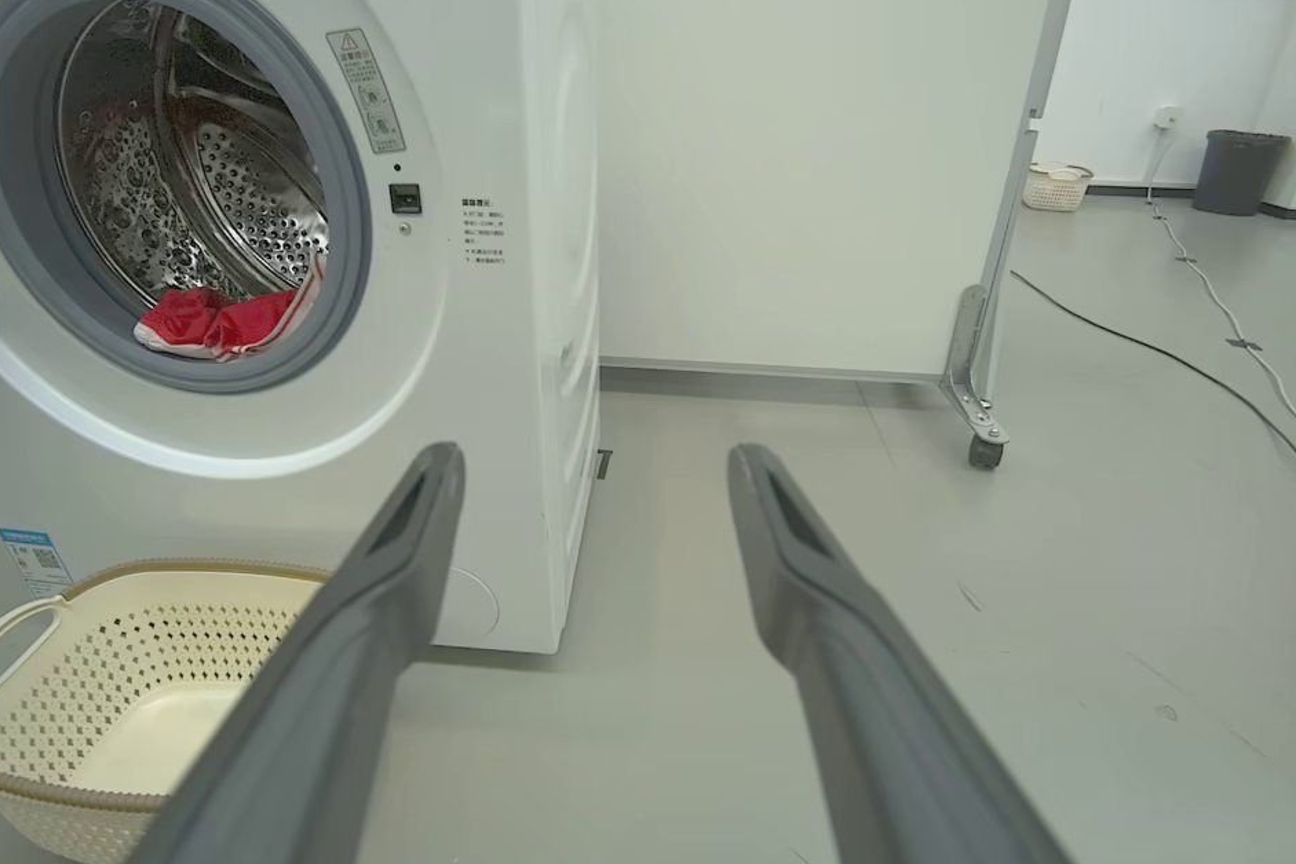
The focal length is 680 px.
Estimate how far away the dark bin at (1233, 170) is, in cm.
191.5
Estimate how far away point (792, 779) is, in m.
0.534
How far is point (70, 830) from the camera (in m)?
0.422
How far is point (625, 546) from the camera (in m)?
0.794
